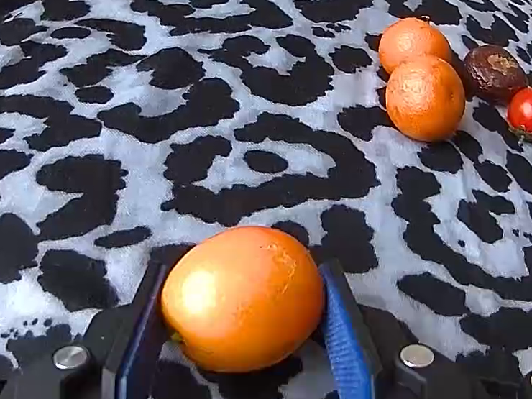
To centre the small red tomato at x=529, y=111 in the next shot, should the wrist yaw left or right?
Right
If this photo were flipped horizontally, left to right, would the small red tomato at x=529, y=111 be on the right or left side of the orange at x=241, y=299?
Left
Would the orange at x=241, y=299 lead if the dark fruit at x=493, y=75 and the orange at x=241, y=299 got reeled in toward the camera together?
Yes
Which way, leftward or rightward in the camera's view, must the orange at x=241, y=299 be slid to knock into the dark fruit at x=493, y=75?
Rightward
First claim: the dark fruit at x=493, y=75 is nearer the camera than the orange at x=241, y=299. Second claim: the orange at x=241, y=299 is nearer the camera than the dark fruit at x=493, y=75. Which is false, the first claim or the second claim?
The first claim
